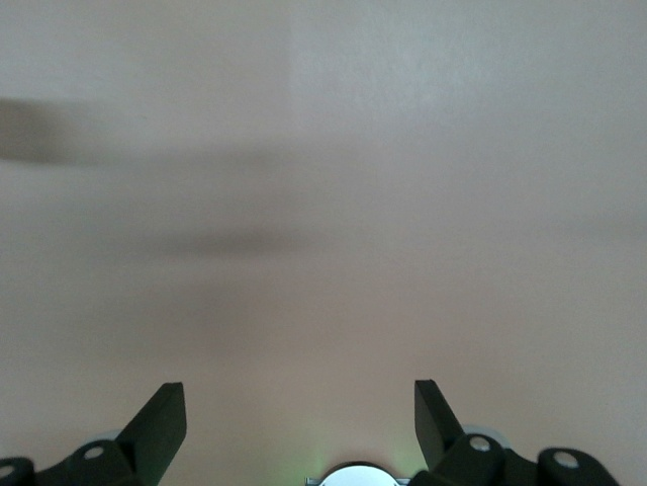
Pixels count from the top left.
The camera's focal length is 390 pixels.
### Between the surface at (437, 380) and the surface at (174, 29), which is nearer the lens? Answer in a sentence.
The closer one is the surface at (174, 29).

### From the camera, how far is the surface at (598, 418)? Answer in a sentence.
It's 0.64 metres away.

### I need to know which is nearer the camera, the surface at (16, 398) or the surface at (299, 142). Answer in a sentence.
The surface at (299, 142) is closest.

### Estimate the distance that separates the surface at (174, 29) and the surface at (299, 142). Tell me briefly.
~0.19 metres

### Checking: how far is the surface at (168, 22) from my camera right now? Tell me briefly.
Maybe 0.45 metres.

### Depth reading at the surface at (391, 269)? Answer in a sentence.
Its depth is about 0.55 metres.

### Compute the norm of the vector from the surface at (437, 380) to the surface at (16, 398). Answer in a sentence.
It comes to 0.68 metres.

### Distance, the surface at (391, 269) to the surface at (168, 22)? Tell me briefly.
0.42 metres

